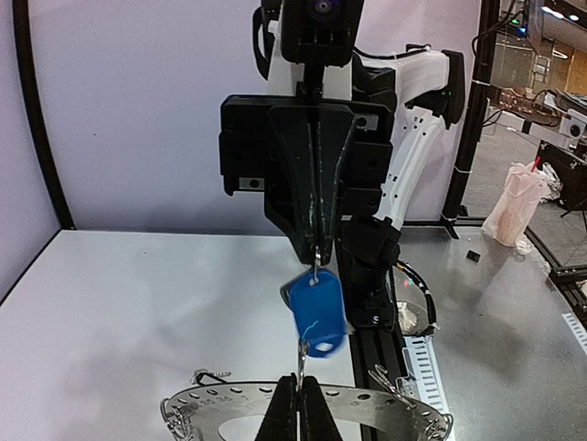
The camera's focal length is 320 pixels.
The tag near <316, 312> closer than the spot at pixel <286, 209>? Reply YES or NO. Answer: YES
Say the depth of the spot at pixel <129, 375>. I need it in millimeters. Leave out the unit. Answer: 384
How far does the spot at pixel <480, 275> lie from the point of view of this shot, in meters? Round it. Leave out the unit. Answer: 0.56
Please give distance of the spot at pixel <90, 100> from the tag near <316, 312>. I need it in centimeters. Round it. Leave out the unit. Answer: 70
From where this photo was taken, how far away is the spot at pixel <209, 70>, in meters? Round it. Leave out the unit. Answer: 0.55
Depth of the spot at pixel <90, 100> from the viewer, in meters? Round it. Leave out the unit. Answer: 0.57
